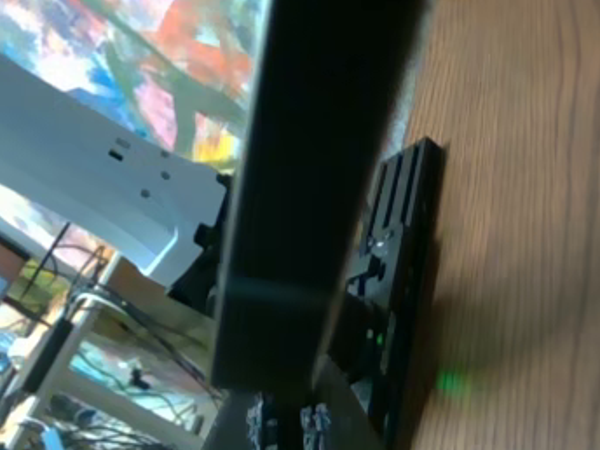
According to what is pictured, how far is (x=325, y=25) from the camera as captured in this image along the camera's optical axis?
0.135ft

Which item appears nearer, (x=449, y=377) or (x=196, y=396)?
(x=449, y=377)

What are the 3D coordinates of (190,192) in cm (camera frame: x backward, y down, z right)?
(-32.3, -1.9, -6.3)

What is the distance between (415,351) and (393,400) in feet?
0.130

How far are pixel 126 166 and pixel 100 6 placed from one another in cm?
79.1

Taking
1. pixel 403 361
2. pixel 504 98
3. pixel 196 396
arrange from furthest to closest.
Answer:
1. pixel 196 396
2. pixel 504 98
3. pixel 403 361

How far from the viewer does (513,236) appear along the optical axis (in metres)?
0.378

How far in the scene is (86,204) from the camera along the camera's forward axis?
0.298m

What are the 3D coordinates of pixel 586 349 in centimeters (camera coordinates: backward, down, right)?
(-29.3, 6.2, 14.3)

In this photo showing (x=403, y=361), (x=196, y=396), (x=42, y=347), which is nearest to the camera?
(x=403, y=361)

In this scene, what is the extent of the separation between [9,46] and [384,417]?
3.581 ft

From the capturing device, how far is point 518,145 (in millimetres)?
425

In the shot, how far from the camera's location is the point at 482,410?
0.324 metres

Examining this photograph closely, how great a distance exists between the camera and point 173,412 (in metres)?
2.476

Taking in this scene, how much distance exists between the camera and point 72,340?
1.409 metres

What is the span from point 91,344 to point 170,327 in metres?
1.229

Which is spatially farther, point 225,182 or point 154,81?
point 154,81

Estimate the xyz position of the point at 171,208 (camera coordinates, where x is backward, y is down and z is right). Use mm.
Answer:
(-313, -9, -72)

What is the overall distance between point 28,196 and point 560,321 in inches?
11.63

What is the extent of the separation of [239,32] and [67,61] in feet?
1.316

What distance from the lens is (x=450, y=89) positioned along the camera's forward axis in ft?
1.837

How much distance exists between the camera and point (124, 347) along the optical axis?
2.399 metres

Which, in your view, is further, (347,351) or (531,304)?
(347,351)
